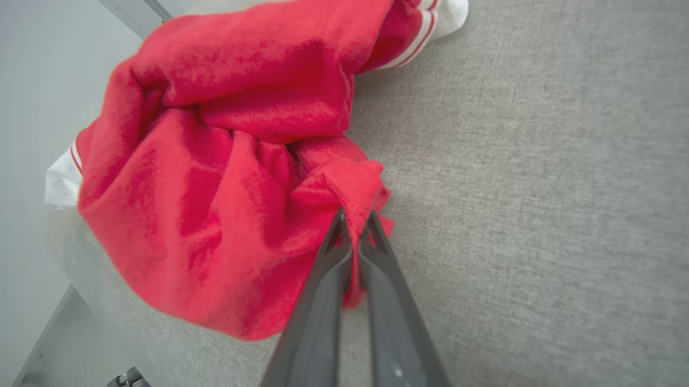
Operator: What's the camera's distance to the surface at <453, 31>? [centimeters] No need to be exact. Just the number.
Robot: 15
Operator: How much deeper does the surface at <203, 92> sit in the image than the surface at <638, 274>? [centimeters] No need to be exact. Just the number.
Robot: 3
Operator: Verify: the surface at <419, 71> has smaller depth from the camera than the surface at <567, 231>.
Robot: No.
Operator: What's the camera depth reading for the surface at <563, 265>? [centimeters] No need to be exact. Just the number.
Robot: 9
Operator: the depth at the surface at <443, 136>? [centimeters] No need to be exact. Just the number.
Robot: 13
